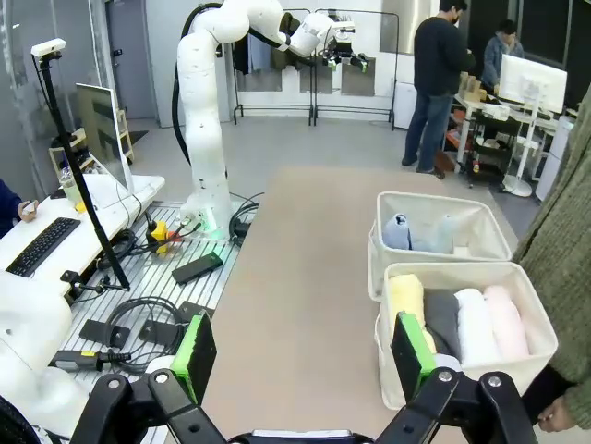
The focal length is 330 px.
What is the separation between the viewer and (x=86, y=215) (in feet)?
3.441

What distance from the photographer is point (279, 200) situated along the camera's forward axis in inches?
37.11

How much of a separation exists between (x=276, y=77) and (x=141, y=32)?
1.832 m

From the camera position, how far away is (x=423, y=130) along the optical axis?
2538 millimetres

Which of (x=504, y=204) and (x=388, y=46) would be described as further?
(x=388, y=46)

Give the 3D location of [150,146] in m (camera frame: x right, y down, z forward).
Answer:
(-1.598, -0.909, 3.366)

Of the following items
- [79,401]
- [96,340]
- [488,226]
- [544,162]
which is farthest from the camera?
[544,162]

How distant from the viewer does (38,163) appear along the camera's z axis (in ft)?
7.554

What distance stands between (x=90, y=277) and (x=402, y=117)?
3.857 meters

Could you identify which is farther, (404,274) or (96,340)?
(96,340)

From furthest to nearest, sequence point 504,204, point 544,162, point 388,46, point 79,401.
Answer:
point 388,46, point 544,162, point 504,204, point 79,401

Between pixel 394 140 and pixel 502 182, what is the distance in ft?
3.958

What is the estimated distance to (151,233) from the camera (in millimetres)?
1008

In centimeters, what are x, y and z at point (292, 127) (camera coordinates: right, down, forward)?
(-4.0, -113.0, 359.1)

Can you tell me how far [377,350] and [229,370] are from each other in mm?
265

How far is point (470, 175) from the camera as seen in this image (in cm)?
274.1

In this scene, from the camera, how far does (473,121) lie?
8.716 ft

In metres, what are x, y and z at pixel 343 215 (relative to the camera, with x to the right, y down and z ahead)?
(0.127, -0.036, 0.879)

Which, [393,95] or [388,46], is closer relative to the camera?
[388,46]

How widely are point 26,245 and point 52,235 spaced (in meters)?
0.120

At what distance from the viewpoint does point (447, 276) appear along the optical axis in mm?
557

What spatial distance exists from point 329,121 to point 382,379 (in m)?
3.587

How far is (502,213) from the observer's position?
7.650 ft
